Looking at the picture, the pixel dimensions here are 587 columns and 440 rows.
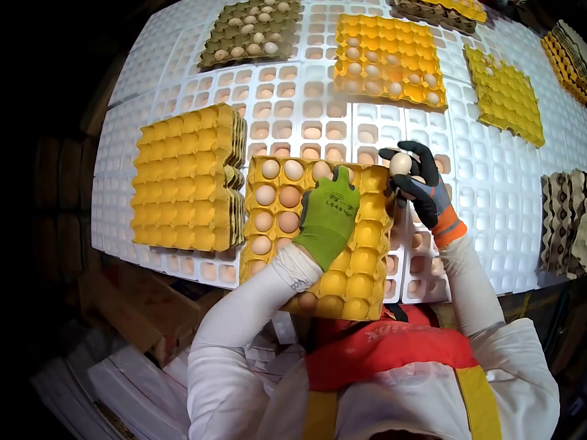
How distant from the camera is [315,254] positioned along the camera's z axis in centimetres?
28.9

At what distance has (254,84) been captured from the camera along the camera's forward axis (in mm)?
512

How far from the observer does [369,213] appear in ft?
1.318

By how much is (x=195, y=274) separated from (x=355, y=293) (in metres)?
0.406

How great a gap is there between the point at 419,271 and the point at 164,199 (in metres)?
0.610

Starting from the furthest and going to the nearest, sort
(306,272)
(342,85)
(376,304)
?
(342,85), (376,304), (306,272)

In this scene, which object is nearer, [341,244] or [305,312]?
[341,244]

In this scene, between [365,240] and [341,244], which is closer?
[341,244]

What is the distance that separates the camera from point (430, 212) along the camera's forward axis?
0.281 meters

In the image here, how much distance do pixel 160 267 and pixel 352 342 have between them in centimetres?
56.0

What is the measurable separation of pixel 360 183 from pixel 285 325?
1.264 m

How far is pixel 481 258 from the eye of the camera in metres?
0.411

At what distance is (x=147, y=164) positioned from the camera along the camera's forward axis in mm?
438

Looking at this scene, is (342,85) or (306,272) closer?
(306,272)

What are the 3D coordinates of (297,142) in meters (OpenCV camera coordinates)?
(0.006, -0.176, 0.492)

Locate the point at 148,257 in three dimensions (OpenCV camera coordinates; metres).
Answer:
(-0.451, 0.117, 0.586)

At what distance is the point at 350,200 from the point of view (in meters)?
0.308

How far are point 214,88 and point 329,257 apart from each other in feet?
1.823

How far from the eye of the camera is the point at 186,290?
122.6cm

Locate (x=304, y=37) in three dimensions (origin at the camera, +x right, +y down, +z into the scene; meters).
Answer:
(0.017, -0.513, 0.481)

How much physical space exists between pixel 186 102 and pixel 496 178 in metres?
0.914

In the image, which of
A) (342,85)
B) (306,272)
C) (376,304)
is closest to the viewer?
(306,272)

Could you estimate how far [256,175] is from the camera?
42.3 centimetres
